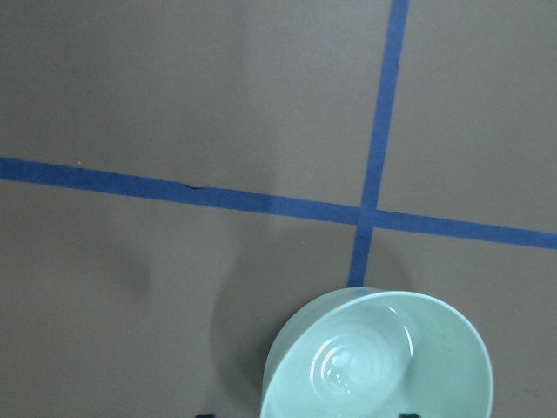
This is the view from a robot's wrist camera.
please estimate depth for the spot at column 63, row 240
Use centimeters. 19.0
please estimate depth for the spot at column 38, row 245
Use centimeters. 18.8
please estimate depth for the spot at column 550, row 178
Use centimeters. 24.7
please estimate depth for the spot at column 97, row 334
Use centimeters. 19.8
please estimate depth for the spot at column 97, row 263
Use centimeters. 19.4
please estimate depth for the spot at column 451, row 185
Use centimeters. 23.2
